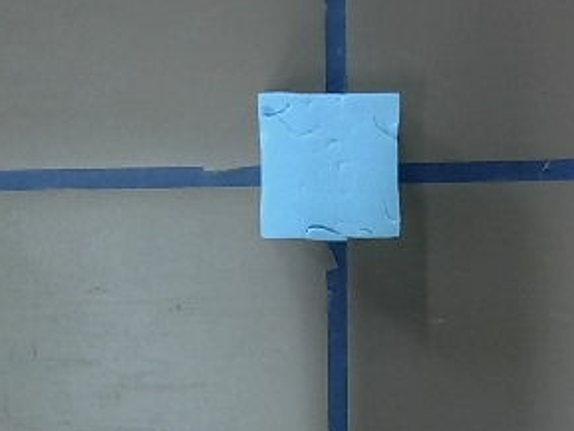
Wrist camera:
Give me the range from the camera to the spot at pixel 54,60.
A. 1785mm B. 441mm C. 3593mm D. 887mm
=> B
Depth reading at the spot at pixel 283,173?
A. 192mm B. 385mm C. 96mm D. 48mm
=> B
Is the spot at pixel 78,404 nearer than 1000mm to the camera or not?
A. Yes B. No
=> A
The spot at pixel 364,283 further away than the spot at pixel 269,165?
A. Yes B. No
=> A
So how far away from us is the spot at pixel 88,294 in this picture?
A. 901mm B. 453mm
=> B
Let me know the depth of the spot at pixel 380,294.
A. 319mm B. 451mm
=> B
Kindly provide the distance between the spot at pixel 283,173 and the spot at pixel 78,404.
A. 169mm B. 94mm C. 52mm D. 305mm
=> A
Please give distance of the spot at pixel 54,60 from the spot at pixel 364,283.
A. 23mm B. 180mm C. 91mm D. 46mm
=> B
